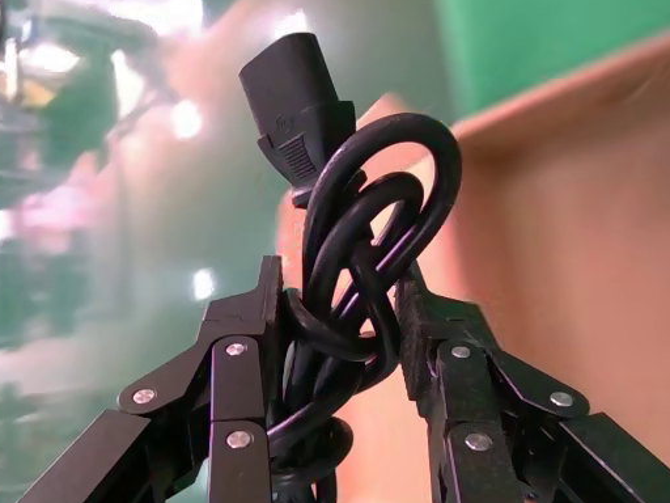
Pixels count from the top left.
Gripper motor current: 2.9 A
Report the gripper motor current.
The gripper motor current is 2.9 A.
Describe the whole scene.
A black two-jaw gripper is closed around a bundled black power cord with its connector pointing up. Behind it are a shiny greenish surface with bright reflections on the left and what looks like an open brown cardboard box on the right. A patch of brighter green shows at the top right.
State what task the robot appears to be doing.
Picking up or moving a cable
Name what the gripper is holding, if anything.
A bundled black power cord
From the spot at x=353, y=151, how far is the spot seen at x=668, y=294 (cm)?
24.1 centimeters.
